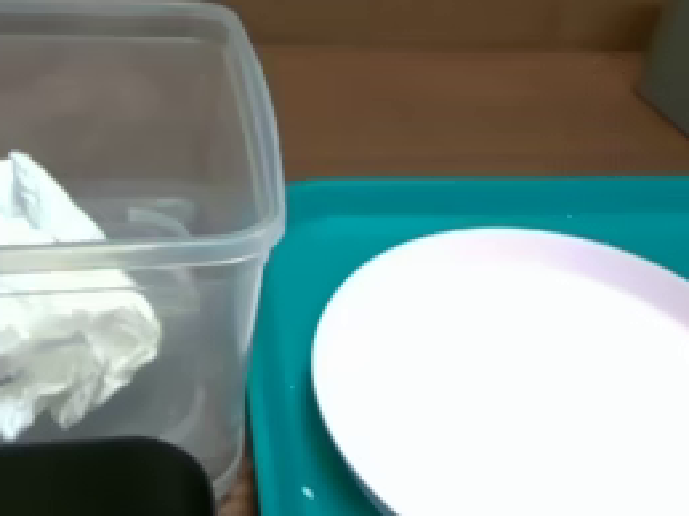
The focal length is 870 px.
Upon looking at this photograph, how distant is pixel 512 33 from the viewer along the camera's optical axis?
0.639 meters

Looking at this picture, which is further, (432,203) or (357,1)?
(357,1)

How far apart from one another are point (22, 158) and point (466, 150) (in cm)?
25.2

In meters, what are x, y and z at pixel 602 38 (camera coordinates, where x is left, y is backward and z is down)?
(-0.202, -0.655, -0.171)

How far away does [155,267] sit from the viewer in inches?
9.08

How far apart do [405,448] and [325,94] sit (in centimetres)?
29.8

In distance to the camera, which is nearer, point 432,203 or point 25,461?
point 25,461

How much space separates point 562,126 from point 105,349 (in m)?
0.379

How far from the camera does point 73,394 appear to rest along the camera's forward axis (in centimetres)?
26.4

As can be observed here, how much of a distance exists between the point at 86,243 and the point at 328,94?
0.344 m

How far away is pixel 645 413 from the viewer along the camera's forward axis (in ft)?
1.102

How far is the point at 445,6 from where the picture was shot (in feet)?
2.023

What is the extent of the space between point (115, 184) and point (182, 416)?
0.171m

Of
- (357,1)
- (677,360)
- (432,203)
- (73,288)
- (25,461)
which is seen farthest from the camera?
(357,1)

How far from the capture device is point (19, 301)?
0.239 meters

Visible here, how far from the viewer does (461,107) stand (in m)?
0.556

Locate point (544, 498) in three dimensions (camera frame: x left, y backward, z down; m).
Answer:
(-0.068, -0.299, 0.081)

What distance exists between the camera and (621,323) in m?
0.376

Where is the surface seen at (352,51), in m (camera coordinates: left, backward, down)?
(-0.006, -0.612, -0.149)

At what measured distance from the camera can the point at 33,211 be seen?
36.4 cm

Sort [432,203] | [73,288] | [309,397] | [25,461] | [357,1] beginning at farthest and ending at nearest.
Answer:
[357,1]
[432,203]
[309,397]
[25,461]
[73,288]

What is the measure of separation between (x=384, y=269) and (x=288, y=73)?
24.7cm

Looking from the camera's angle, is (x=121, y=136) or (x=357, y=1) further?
(x=357, y=1)
